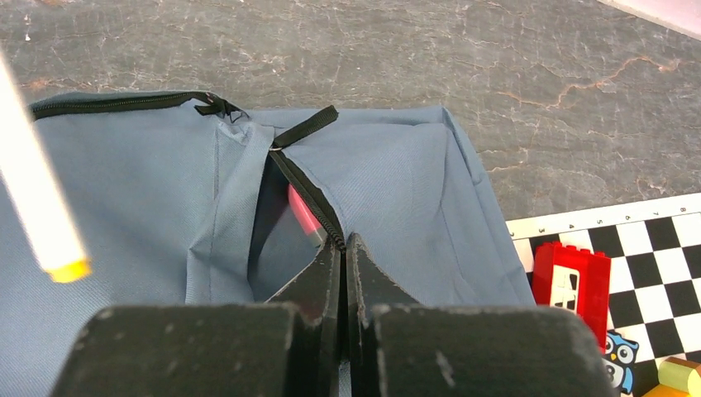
more remote of the surface at (232,269) and the surface at (477,99): The surface at (477,99).
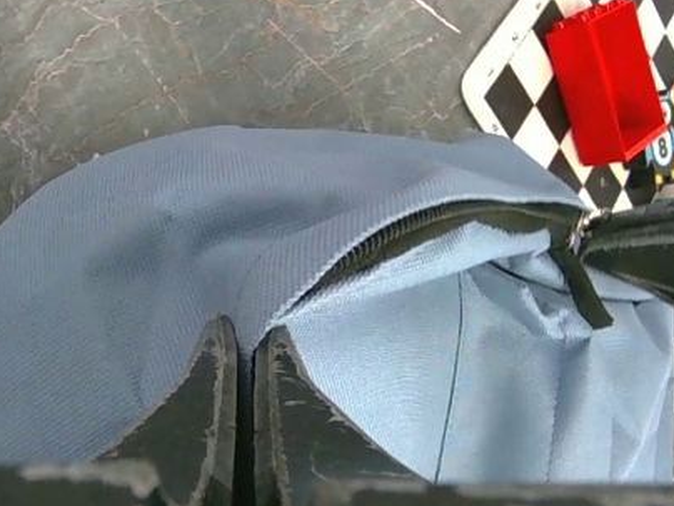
more remote of the surface at (7,318) and the surface at (664,209): The surface at (664,209).
